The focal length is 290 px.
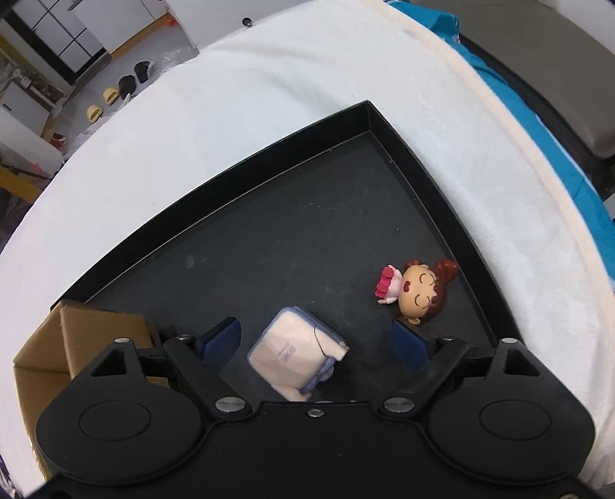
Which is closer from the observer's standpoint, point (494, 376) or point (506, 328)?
point (494, 376)

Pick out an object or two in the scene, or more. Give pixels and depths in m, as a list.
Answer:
- cardboard box (88,330): 0.129 m
- black tray (269,238): 0.208 m

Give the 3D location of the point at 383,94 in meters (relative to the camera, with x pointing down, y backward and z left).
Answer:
(-0.144, -0.223, -0.060)

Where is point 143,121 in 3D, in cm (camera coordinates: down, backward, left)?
(-18.4, -31.0, 23.4)

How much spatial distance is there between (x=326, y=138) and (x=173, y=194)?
15.6 cm

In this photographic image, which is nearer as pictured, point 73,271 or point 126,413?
point 126,413

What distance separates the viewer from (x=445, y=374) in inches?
2.71

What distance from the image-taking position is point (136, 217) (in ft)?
0.845

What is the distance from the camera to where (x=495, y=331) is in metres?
0.152

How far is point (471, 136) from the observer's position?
194mm

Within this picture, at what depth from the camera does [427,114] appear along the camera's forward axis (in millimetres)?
207

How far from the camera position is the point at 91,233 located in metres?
0.273

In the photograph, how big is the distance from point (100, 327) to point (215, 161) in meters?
0.179

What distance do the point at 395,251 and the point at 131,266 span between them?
23.2 centimetres

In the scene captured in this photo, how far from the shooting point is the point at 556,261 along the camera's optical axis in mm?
152

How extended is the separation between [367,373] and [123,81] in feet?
5.857

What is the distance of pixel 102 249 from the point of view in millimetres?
260

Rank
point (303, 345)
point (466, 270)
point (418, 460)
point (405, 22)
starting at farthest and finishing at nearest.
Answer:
point (405, 22) > point (466, 270) > point (303, 345) > point (418, 460)
